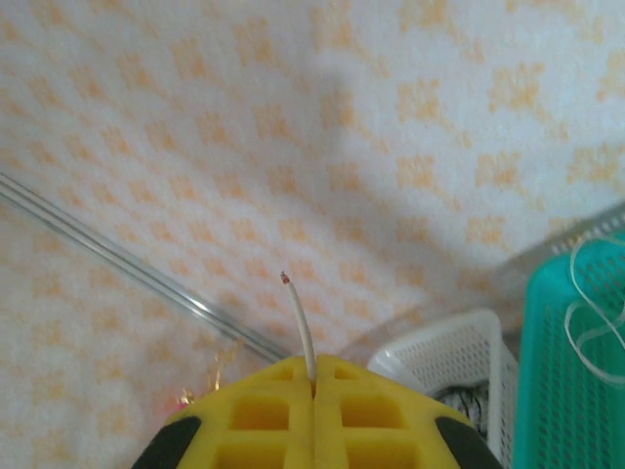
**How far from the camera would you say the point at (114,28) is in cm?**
47.1

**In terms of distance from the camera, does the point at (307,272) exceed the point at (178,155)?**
yes

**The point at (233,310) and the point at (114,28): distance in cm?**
57.0

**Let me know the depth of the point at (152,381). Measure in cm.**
73.7

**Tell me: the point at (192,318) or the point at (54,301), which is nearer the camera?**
point at (54,301)

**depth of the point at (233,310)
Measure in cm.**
84.3

